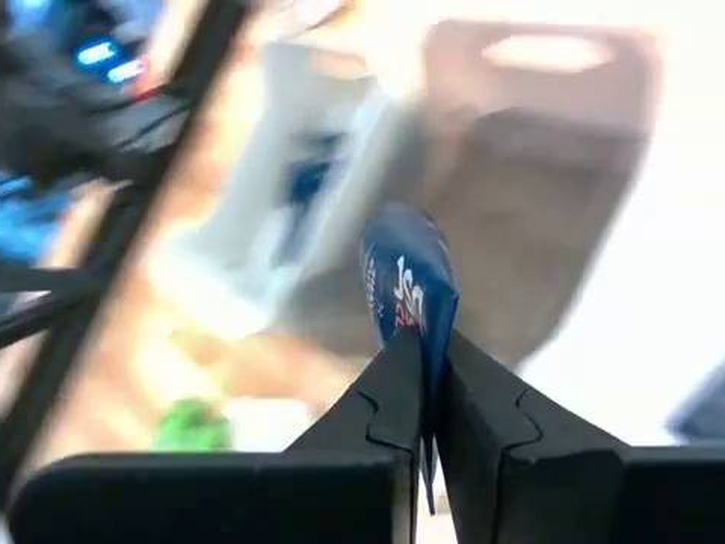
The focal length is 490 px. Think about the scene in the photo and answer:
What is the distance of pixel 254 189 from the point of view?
1.336 ft

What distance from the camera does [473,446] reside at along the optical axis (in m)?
0.071

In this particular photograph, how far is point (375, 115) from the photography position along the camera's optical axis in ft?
0.935

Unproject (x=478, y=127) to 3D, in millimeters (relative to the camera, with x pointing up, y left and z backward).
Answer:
(98, -79, -331)

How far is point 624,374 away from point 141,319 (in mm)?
440

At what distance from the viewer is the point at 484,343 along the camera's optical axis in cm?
29.1

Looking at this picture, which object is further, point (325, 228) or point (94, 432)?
point (94, 432)

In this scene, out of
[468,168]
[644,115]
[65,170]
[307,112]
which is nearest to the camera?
[644,115]

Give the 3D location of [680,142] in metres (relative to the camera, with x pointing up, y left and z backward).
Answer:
(0.070, -0.173, -0.256)

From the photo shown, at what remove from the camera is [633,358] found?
0.794 ft

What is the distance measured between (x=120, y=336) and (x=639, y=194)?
487 millimetres

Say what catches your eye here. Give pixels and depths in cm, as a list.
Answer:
- small blue packet [410,287]: 10.5 cm

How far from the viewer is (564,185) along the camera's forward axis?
288mm

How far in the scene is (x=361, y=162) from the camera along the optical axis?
0.291 m

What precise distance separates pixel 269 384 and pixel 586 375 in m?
0.234

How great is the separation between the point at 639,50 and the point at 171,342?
42.6cm

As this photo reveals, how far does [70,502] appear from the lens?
0.037 metres
